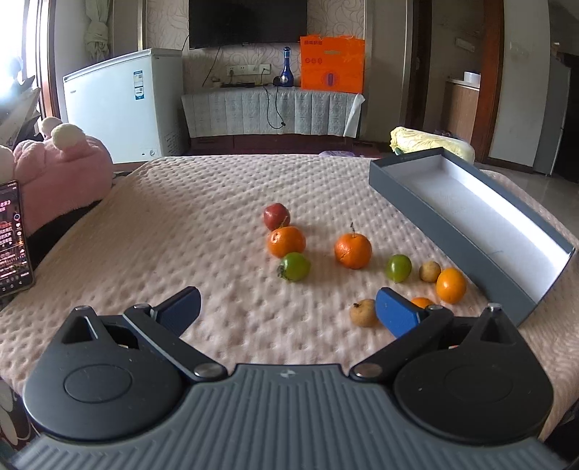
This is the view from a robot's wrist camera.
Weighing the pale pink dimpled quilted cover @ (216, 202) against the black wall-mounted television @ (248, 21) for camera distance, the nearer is the pale pink dimpled quilted cover.
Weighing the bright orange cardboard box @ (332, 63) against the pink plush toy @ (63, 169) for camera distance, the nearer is the pink plush toy.
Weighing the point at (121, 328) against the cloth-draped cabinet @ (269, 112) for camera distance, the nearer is the point at (121, 328).
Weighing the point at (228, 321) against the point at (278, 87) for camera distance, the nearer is the point at (228, 321).
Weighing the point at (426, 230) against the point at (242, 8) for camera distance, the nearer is the point at (426, 230).
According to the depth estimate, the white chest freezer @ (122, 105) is 4.6 ft from the camera.
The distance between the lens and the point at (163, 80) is 4.9 ft.
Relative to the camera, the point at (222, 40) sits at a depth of 5.5 ft.
